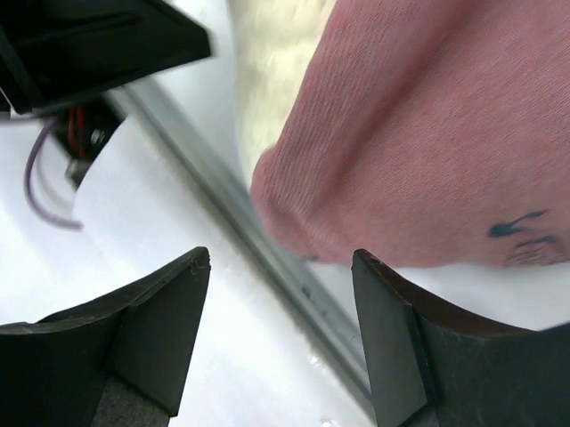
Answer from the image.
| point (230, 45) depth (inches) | 12.8 |
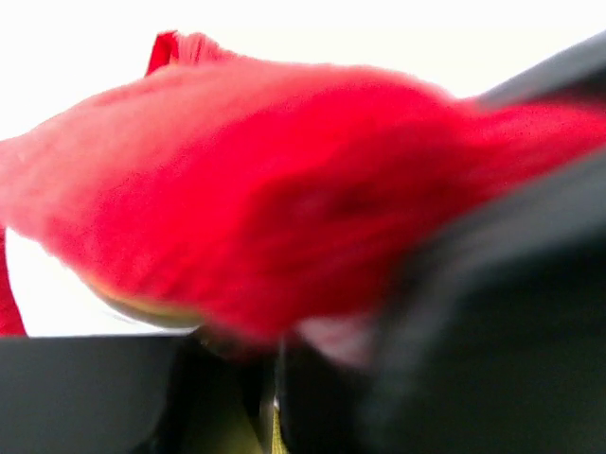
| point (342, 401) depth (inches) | 1.2 |
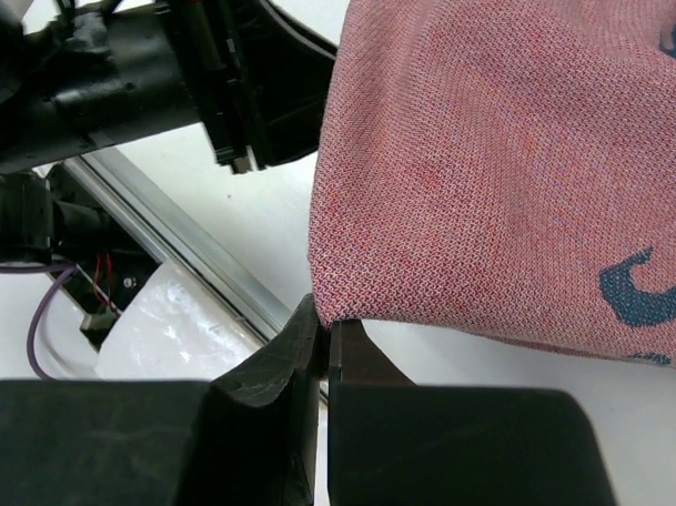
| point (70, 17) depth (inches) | 7.5 |
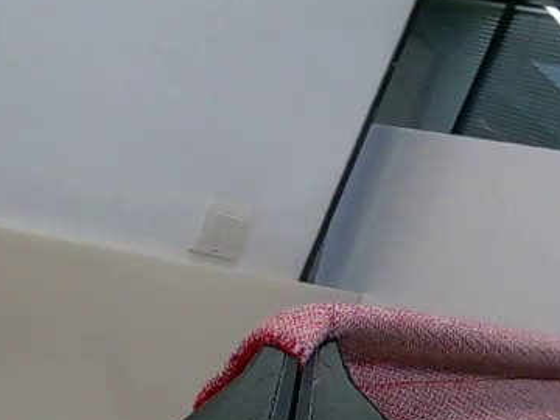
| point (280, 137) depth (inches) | 37.5 |
